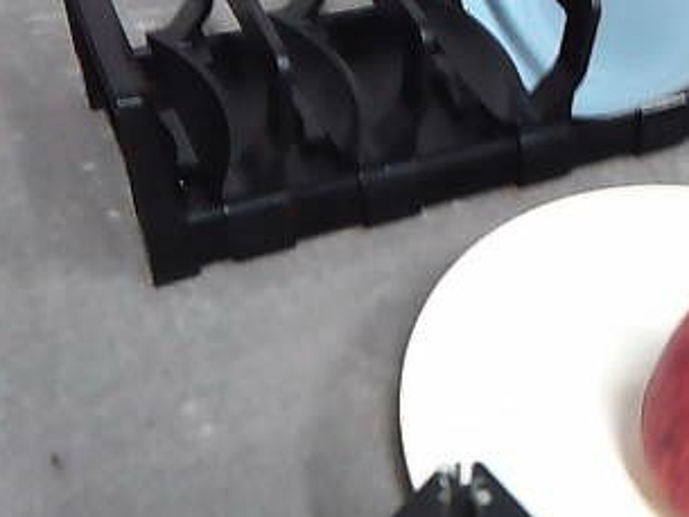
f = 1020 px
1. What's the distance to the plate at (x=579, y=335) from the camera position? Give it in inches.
approximately 13.6 in
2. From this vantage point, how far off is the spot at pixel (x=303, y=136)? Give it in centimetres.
approximately 40.0 cm
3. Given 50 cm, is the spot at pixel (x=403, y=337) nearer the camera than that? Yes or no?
yes
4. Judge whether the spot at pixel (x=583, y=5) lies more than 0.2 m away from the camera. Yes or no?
yes
